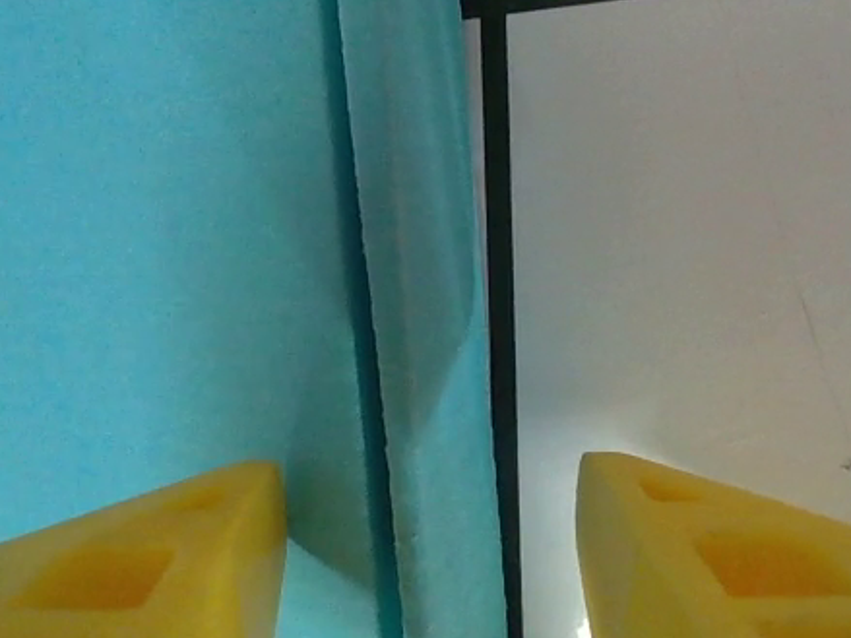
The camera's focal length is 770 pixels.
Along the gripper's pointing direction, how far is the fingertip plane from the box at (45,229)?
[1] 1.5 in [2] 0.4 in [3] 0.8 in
1
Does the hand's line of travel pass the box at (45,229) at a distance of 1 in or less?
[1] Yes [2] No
2
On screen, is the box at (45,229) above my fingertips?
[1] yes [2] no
1
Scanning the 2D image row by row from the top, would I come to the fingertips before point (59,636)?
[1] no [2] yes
2
